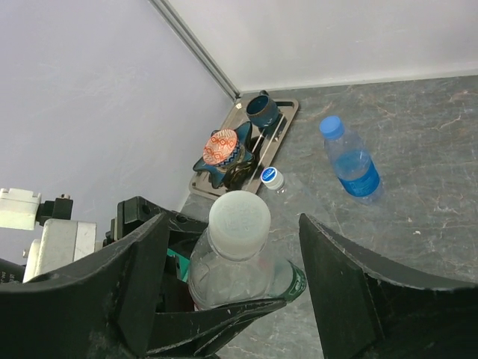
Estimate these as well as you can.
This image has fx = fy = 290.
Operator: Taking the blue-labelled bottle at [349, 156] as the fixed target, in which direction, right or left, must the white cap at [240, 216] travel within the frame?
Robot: Right
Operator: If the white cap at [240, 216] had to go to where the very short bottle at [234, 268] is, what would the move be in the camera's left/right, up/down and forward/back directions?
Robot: 0.3 cm to the left, 3.8 cm down and 3.2 cm forward
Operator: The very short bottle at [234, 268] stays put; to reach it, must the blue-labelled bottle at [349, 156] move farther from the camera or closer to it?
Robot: Closer
